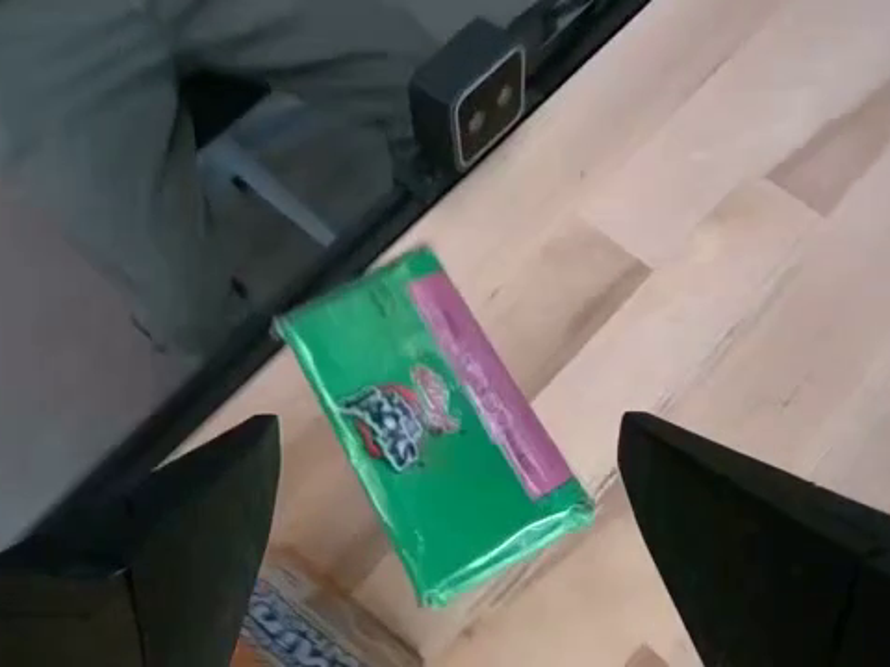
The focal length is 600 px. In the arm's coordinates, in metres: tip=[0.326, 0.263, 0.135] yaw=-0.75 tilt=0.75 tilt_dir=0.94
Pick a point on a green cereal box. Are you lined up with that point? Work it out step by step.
Green cereal box: pixel (432, 436)
Where the gripper would land if lowered straight down: (459, 462)
Offset right in the image ≈ -0.005 m
Offset up in the image ≈ 0.006 m
Image right, in the arm's axes = (cos(yaw), sin(yaw)) = (cos(-0.75), sin(-0.75)) = (0.732, -0.682)
Image up, in the arm's axes = (-sin(yaw), cos(yaw)) = (0.682, 0.732)
Move = offset right × image right + offset up × image up = -0.005 × (0.732, -0.682) + 0.006 × (0.682, 0.732) = (0.000, 0.008) m
Goal = tip + move = (0.326, 0.263) + (0.000, 0.008) = (0.326, 0.271) m
Length of the move = √(0.000² + 0.008²) = 0.008 m
Lined up (within 0.02 m)? 0.008 < 0.02, so yes
